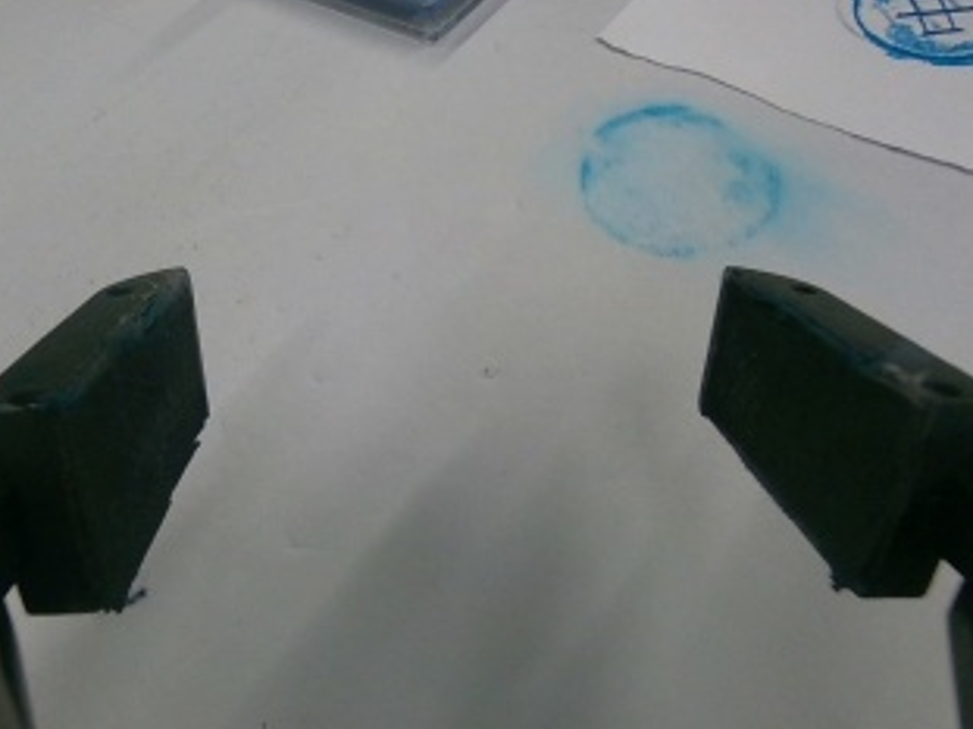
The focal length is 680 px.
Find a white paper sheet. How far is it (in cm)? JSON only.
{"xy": [943, 76], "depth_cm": 16.5}
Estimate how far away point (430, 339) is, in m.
0.147
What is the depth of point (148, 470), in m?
0.085
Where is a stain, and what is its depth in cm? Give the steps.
Position in the image: (680, 179)
Edge pixels: (585, 149), (774, 217)
Apparent size = √((774 − 585)² + (217 − 149)²) = 201 px
Physical size ≈ 4.7 cm
Distance from the camera = focal length × physical size / apparent size = 680 × 4.7 / 201 = 15.9 cm
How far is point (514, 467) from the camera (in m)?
0.129
